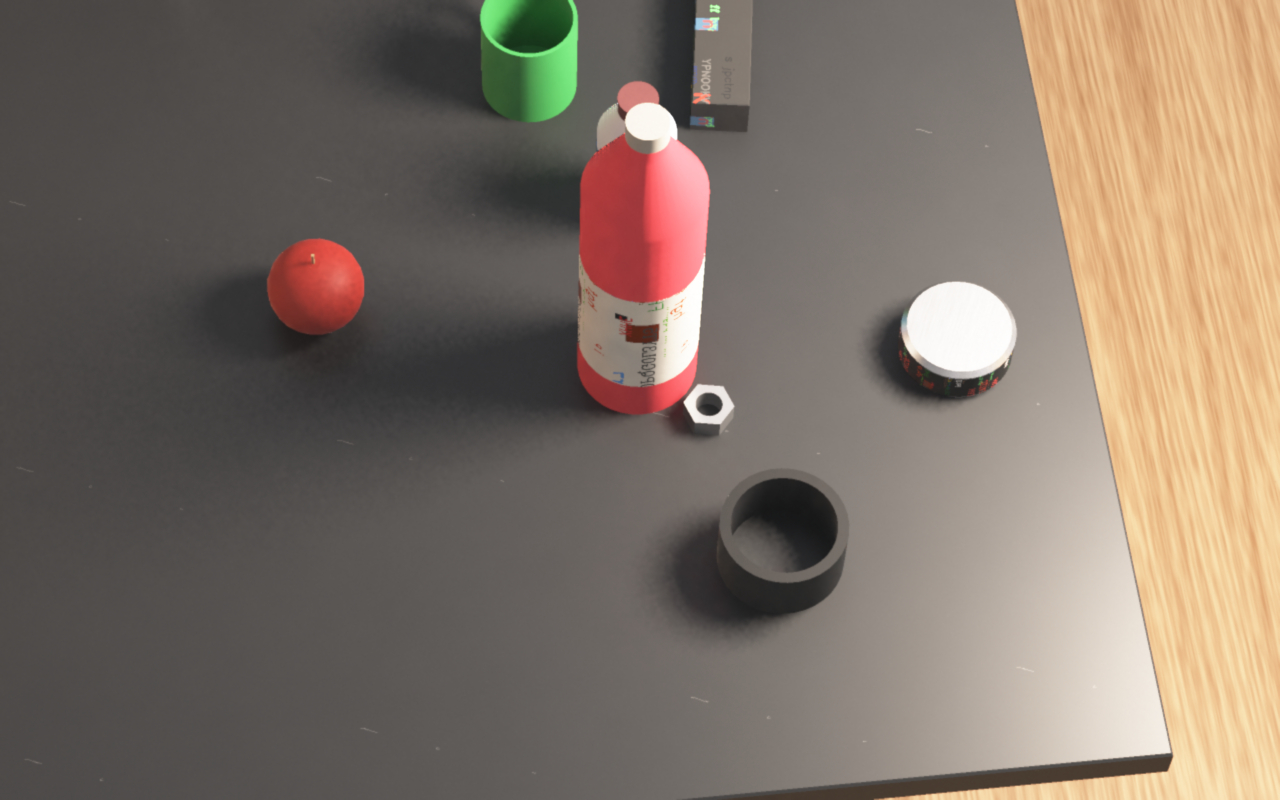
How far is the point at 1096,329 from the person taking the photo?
3505 mm

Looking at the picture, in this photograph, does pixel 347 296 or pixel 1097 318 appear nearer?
pixel 347 296

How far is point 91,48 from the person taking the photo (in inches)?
106.10

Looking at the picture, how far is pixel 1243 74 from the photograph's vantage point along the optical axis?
3.671 meters

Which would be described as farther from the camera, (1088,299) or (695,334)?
(1088,299)

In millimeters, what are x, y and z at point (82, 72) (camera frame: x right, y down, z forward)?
(-432, -254, 2683)

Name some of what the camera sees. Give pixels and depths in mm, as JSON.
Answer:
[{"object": "bottle", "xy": [641, 266], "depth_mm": 2367}, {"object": "can", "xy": [956, 338], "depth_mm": 2540}]

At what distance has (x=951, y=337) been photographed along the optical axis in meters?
2.540

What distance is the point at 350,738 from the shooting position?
2.404 m

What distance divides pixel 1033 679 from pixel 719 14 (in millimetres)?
591

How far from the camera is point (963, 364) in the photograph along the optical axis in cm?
252.9

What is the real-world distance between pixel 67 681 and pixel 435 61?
1.930ft

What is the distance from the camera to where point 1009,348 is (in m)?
2.539

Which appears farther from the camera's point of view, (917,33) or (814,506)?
(917,33)

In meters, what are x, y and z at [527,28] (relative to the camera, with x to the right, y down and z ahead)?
(-0.087, -0.288, 2.683)

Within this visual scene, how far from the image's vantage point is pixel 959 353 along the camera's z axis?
2.533 m

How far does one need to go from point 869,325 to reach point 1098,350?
0.953 meters

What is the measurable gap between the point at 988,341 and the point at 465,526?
16.01 inches
